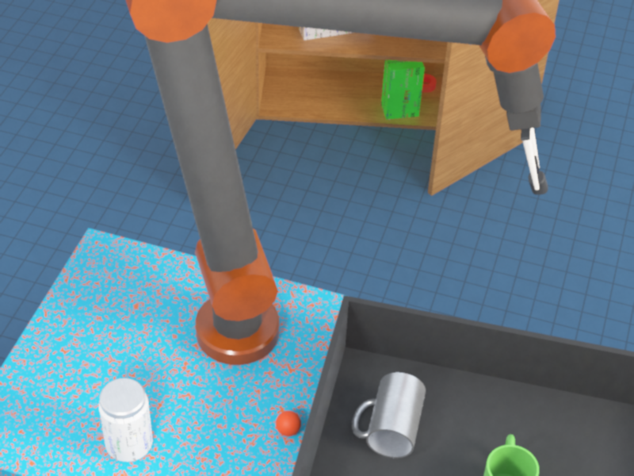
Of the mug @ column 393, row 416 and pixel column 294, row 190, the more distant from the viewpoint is pixel column 294, row 190.
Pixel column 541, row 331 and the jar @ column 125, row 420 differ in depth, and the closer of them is the jar @ column 125, row 420.
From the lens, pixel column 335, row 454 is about 1.90 m away.
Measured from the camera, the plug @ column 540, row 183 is 2.00 m away.
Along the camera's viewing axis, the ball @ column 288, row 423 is 1.90 m out.
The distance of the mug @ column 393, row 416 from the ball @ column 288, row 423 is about 0.16 m.
